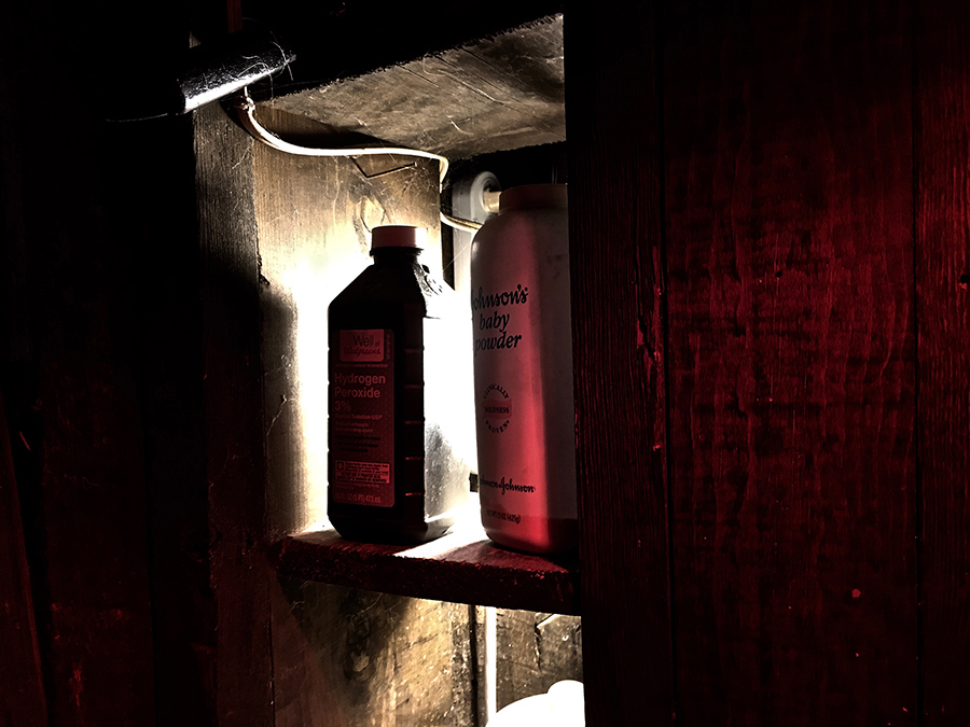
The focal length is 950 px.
### The hydrogen peroxide bottle located at (397, 397) is how far from the camera? Use millimetres. Just the number.
561

### The white plastic bottle located at (526, 372) is how far from the camera? Use millimetres. Just the number.
510

### The red product label is how far from the camera? Use millimetres. Just the number.
569

### The wooden shelf plank located at (437, 569) is how far from the camera? Use millimetres. Just the number.
517

### Pixel (231, 603) is how far from the camera? Use millimetres. Just the number.
556

### Pixel (546, 406) is how far from the camera? Use millimetres. Just the number.
506

